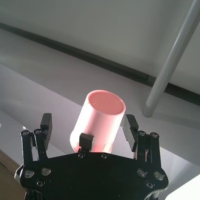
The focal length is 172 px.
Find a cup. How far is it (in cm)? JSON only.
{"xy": [101, 119], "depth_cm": 21.2}
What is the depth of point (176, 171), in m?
0.68
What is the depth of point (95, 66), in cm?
108.8
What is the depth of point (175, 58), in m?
0.60
